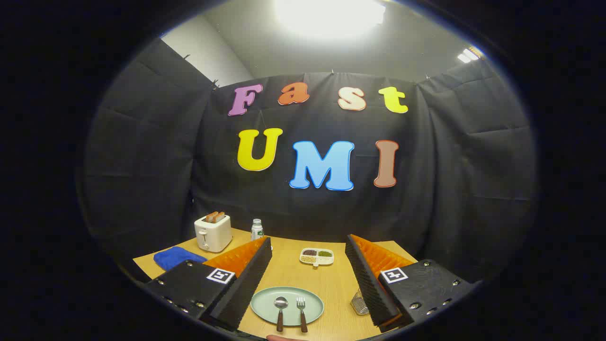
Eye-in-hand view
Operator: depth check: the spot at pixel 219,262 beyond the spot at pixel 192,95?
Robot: No
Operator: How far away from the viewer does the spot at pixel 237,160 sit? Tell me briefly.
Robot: Somewhere near 39.9 inches.
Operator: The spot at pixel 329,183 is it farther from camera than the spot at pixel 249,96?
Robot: No
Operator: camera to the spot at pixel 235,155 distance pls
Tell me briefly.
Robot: Estimated at 40.3 inches.
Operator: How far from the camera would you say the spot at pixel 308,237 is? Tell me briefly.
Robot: Looks like 34.8 inches.
